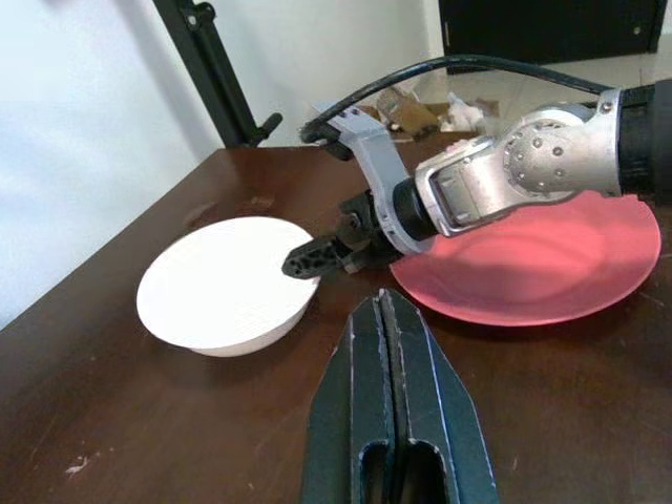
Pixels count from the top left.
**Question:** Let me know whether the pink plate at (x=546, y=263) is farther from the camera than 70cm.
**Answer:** No.

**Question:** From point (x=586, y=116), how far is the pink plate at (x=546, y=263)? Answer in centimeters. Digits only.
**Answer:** 13.9

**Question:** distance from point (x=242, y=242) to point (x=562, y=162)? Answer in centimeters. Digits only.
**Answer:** 30.5

